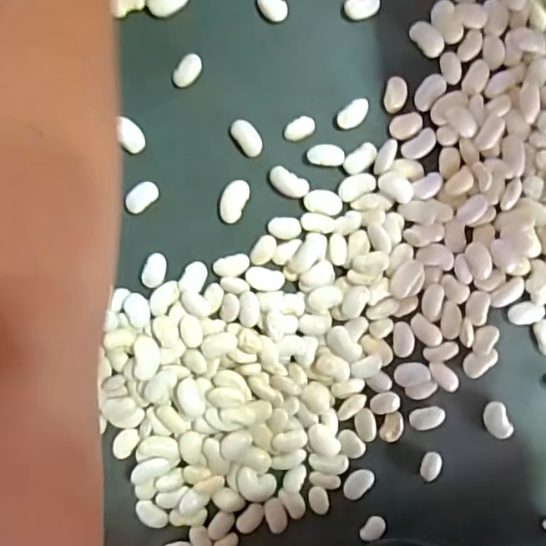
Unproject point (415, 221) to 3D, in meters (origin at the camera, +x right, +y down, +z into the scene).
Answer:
(0.084, -0.030, 0.334)

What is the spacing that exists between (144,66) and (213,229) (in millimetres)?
99

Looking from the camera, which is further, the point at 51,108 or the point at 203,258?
the point at 203,258

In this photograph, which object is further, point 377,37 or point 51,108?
point 377,37

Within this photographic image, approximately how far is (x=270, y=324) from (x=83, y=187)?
0.503ft

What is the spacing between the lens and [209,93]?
1.065 feet

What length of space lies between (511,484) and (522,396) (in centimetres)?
5.6

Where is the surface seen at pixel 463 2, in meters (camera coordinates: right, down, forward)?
(0.110, -0.156, 0.327)

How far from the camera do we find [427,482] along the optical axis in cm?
35.1

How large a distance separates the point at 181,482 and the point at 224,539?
4.6cm

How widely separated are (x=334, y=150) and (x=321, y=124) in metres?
0.018

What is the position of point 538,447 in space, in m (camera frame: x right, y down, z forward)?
(0.166, 0.109, 0.353)

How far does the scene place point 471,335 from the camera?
34.1 centimetres

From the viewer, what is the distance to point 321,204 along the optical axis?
13.00 inches

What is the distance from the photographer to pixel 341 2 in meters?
0.322

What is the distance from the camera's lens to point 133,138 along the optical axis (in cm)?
32.0

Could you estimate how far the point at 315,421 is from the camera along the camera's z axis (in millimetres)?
339

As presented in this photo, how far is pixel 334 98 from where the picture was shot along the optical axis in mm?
328

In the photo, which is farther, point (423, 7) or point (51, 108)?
point (423, 7)

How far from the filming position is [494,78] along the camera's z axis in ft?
1.081

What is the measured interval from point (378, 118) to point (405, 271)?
0.299 ft
